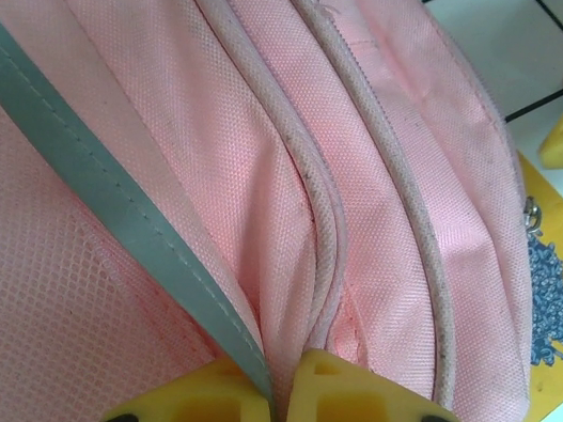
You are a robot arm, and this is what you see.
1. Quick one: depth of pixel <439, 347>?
approx. 0.108 m
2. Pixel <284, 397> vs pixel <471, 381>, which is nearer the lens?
pixel <284, 397>
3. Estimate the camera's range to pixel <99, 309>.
approx. 0.104 m
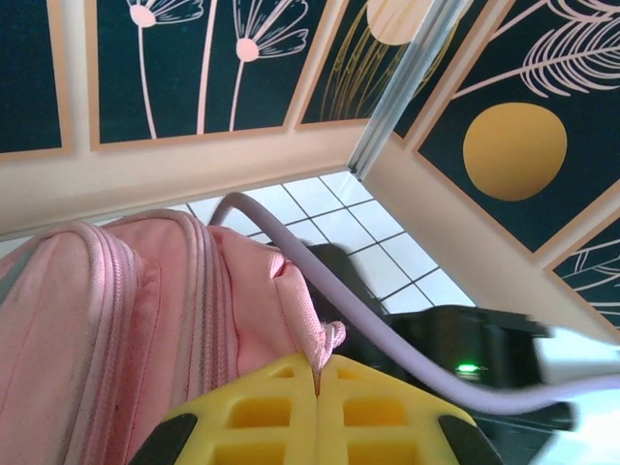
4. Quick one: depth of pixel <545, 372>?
approx. 0.181 m
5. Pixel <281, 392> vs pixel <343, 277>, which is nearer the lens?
pixel <281, 392>
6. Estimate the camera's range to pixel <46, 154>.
approx. 0.462 m
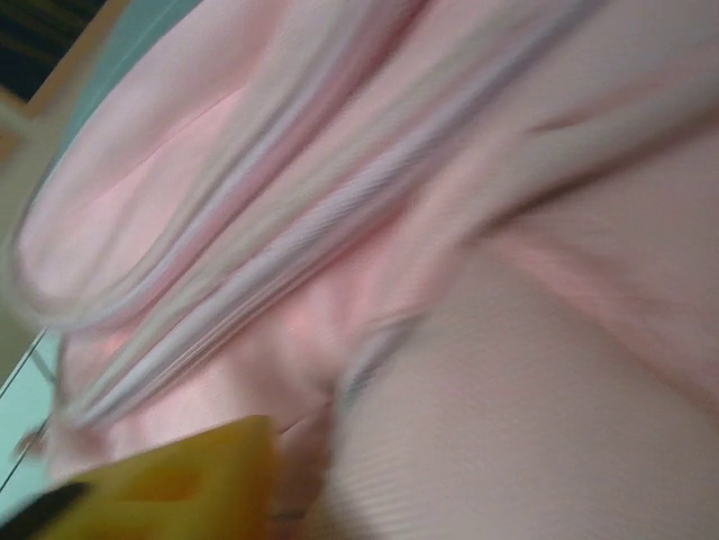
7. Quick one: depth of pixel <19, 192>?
approx. 0.449 m
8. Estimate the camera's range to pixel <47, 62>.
approx. 0.438 m
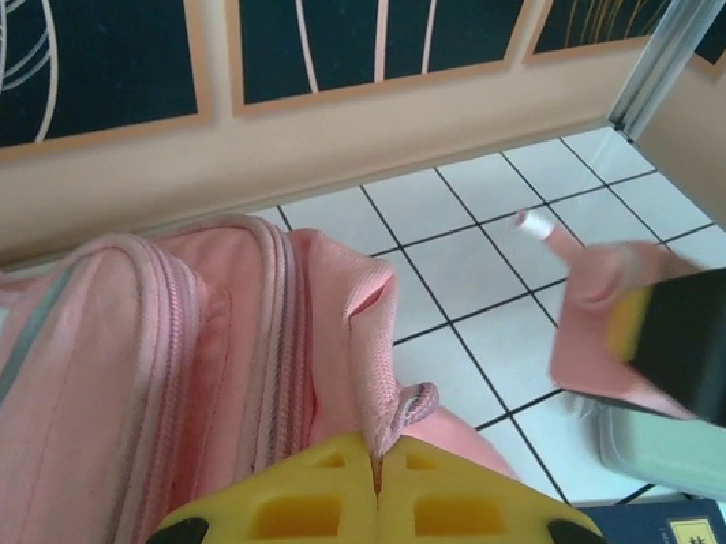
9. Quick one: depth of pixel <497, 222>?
approx. 0.611 m
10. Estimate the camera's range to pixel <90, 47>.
approx. 0.403 m
